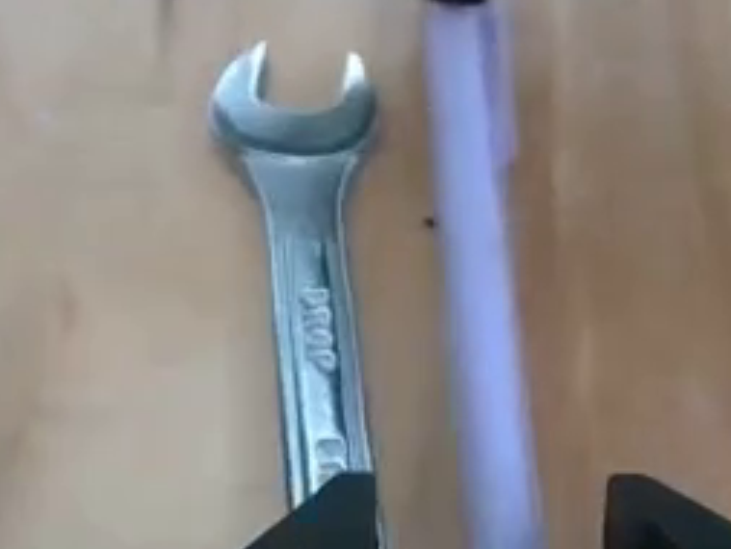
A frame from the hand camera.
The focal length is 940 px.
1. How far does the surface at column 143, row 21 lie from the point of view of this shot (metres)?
It's roughly 0.163 m from the lens.
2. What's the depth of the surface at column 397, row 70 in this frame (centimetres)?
Maybe 15.8 cm.
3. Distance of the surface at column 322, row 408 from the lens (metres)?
0.123 m.
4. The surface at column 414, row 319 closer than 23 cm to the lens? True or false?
True
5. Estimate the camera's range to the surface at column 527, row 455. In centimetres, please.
The depth is 11.9 cm.
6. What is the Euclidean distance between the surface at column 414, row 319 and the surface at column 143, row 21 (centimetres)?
Close to 7.2 cm.
